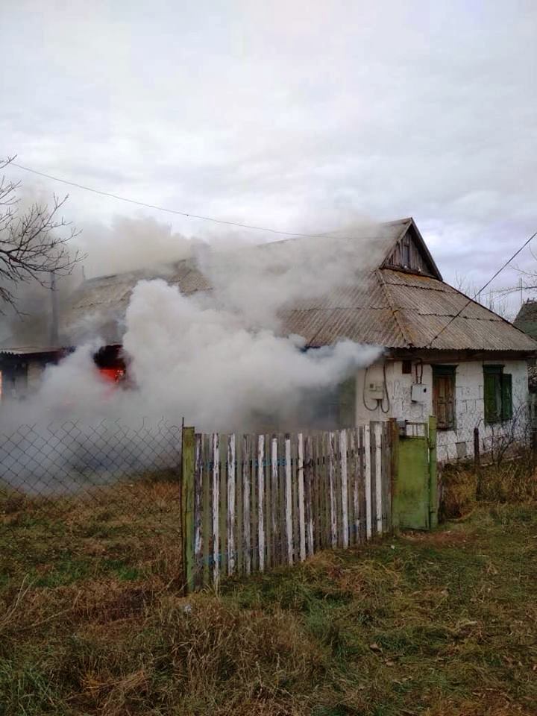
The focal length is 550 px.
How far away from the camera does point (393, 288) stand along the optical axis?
13266 millimetres

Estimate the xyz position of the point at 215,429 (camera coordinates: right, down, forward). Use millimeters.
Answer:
(-1041, 1405, 10750)

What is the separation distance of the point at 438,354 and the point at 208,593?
8.75 m

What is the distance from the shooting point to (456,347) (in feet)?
38.8

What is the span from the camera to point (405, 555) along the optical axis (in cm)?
599

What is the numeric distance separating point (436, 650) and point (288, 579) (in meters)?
1.49

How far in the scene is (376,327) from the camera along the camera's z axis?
11555 millimetres

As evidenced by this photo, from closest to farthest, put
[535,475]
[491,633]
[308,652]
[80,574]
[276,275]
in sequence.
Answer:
[308,652] → [491,633] → [80,574] → [535,475] → [276,275]

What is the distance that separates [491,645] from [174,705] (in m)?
2.38

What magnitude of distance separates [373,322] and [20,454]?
7.47 m

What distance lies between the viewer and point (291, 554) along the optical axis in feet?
17.7

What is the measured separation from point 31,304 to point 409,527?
16119 mm

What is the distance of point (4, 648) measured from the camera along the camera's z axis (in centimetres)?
341

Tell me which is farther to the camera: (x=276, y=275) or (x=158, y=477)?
(x=276, y=275)

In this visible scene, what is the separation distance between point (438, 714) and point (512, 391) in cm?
1337

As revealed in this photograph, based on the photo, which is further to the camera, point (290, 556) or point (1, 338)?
point (1, 338)

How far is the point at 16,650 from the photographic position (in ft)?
11.2

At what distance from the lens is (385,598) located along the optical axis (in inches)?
187

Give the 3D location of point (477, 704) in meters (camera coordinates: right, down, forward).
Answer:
(1.24, 2.05, 3.26)

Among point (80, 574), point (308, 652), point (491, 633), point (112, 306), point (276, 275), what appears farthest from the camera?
point (112, 306)

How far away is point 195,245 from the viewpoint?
691 inches

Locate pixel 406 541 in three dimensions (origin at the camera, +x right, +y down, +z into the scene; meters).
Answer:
(1.64, 2.20, 6.58)

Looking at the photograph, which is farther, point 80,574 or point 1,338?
point 1,338
